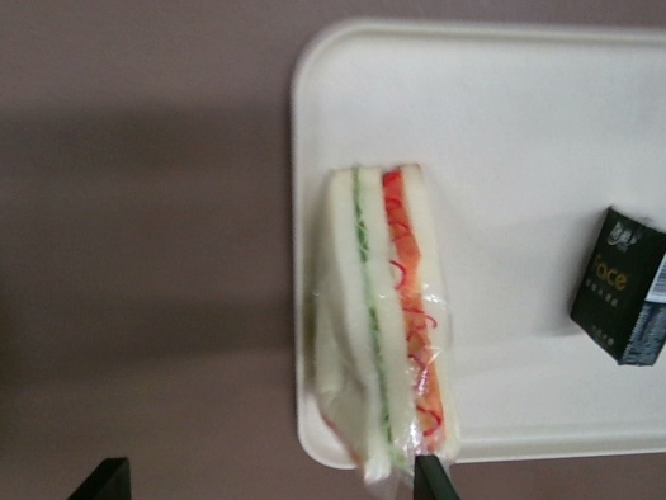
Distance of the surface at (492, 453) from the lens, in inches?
The range from the camera to the surface at (492, 453) is 13.3 inches.

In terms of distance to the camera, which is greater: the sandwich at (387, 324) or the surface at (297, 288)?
As for the sandwich at (387, 324) and the surface at (297, 288), the farther away is the surface at (297, 288).

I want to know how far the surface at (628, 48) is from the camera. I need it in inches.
Seen from the camera, the surface at (628, 48) lies at a depth of 10.1 inches.

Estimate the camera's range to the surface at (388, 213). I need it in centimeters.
From the lens, the surface at (388, 213) is about 25.4 centimeters away.

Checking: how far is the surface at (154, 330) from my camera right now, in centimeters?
Looking through the camera, the surface at (154, 330) is about 29.6 centimeters away.

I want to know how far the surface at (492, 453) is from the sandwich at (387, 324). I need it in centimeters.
The surface at (492, 453) and the sandwich at (387, 324) sit about 17.6 centimeters from each other.

